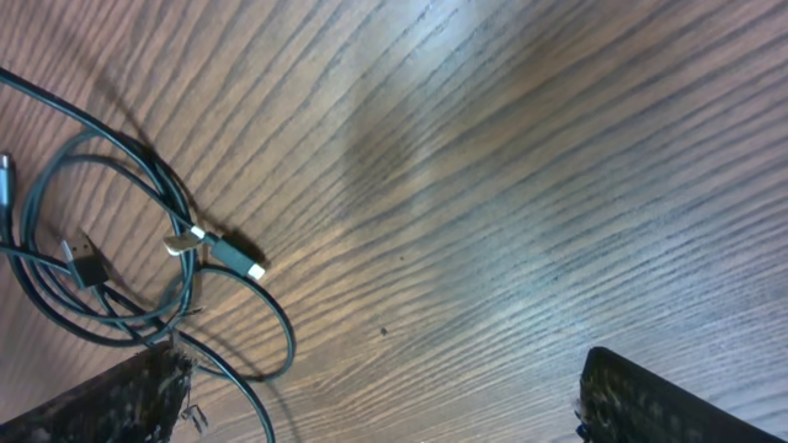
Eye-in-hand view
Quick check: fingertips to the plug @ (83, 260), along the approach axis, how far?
about 0.125 metres
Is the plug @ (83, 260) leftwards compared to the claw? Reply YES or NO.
YES
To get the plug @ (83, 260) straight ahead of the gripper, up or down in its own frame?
down
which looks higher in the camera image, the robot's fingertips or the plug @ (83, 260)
the plug @ (83, 260)
